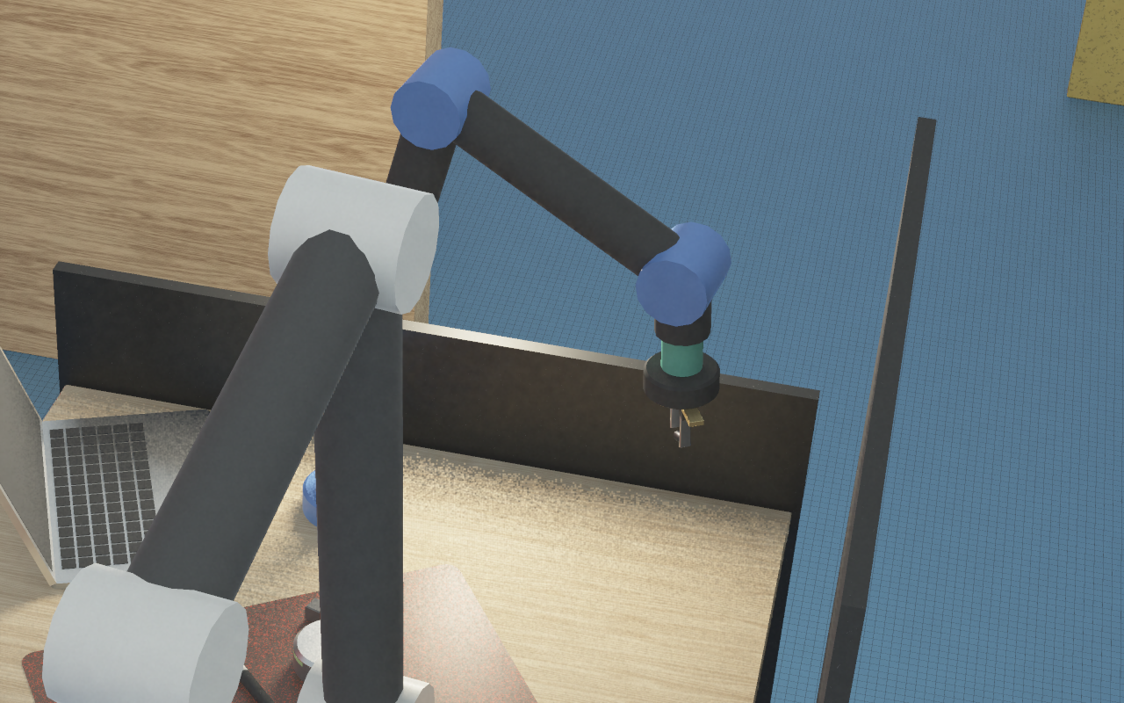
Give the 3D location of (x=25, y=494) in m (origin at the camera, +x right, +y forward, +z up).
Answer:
(-0.598, 2.689, -0.159)

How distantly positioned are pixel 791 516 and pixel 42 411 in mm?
1838

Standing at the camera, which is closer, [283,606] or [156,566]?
[156,566]

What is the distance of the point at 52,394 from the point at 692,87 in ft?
5.877

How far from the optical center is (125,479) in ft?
9.307

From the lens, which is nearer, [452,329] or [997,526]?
[452,329]

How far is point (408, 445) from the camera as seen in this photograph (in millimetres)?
2952

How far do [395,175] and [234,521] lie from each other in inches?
33.08

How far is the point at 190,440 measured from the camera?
9.544ft

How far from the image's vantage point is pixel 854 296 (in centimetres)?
479.7

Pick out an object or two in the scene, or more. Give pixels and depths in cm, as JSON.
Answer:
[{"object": "laptop", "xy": [86, 479], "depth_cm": 283.3}]

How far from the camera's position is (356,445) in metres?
2.088

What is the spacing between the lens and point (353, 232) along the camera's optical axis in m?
1.942

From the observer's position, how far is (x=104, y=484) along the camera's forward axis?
2828 millimetres

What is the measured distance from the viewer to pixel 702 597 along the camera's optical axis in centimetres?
275.4

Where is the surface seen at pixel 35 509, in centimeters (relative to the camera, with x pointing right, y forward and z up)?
(-59.1, 271.2, -17.7)

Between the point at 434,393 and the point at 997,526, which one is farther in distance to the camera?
the point at 997,526

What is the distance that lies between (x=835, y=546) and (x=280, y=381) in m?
2.420
